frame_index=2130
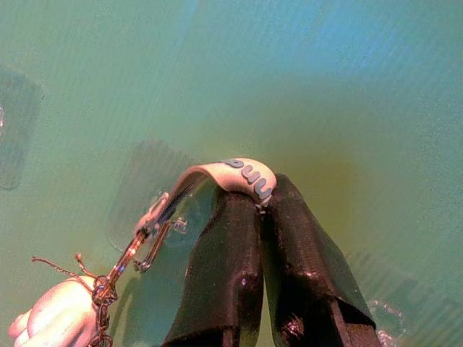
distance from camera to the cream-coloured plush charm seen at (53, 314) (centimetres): 9.9
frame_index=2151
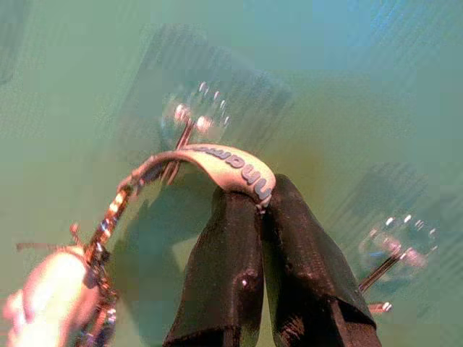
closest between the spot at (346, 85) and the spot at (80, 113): spot at (346, 85)
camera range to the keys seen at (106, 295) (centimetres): 10.7
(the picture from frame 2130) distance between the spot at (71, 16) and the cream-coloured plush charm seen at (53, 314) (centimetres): 10.8
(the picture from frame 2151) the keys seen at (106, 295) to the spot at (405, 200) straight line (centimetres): 11.2
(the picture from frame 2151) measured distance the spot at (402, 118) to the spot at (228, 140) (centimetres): 5.9
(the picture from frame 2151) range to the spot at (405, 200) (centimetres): 10.2
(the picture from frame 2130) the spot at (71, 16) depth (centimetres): 11.2
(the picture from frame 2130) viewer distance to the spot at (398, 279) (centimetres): 10.3
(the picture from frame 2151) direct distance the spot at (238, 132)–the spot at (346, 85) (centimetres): 4.0
